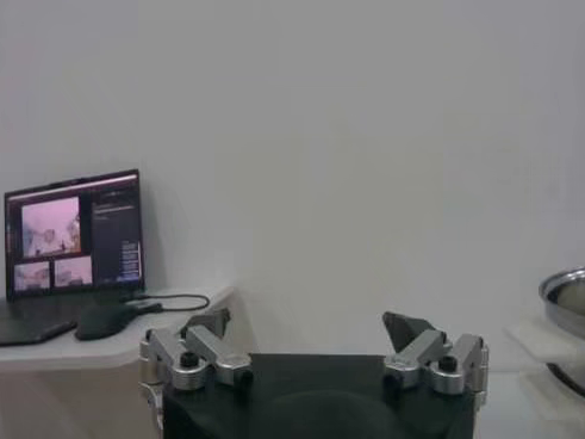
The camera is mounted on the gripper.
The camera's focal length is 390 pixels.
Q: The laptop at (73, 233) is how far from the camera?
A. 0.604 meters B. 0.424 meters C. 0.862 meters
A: C.
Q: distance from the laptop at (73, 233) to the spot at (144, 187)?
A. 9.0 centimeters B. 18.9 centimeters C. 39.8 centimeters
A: B.
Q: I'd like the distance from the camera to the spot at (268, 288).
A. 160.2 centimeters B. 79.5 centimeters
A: B.
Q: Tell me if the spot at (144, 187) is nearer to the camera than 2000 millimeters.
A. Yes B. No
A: A.
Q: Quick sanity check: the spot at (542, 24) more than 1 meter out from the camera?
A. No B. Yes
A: A.
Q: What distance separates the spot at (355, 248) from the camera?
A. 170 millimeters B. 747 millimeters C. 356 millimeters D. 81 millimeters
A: B.
